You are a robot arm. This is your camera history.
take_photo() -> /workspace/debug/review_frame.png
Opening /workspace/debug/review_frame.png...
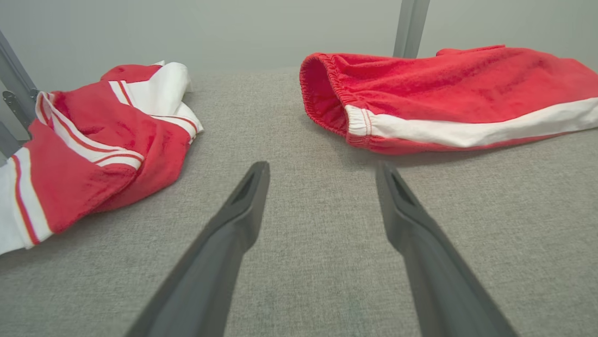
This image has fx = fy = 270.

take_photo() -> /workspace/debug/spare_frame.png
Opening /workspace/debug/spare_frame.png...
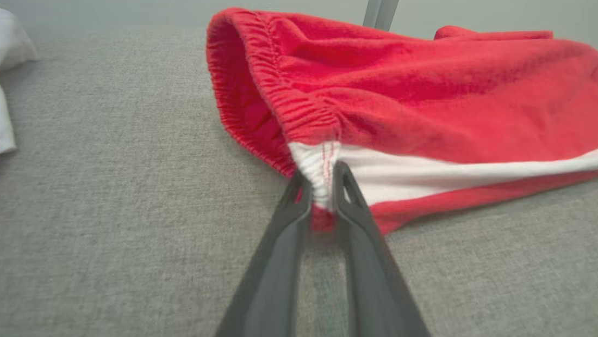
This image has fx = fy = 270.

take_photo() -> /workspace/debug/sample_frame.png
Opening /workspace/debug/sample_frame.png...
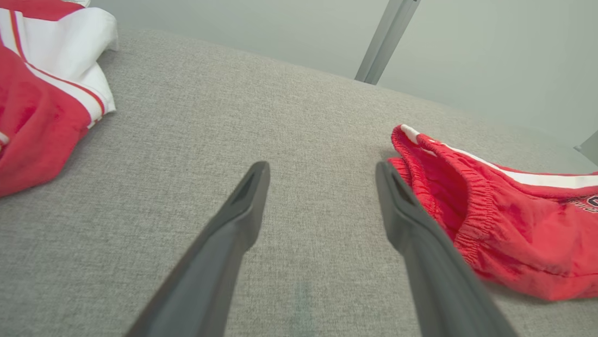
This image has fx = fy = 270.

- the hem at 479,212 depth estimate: 18 cm.
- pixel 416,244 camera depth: 7 cm.
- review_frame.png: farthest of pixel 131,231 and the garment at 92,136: The garment at 92,136.
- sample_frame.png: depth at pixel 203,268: 7 cm.
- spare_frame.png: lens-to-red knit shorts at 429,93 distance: 13 cm.
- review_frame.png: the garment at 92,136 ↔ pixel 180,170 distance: 9 cm.
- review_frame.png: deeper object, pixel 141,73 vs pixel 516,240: Pixel 141,73.
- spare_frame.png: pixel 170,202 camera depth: 12 cm.
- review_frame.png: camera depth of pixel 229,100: 32 cm.
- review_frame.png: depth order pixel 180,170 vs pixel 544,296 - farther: Pixel 180,170.
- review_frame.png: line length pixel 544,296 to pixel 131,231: 27 cm.
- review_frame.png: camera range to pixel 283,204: 20 cm.
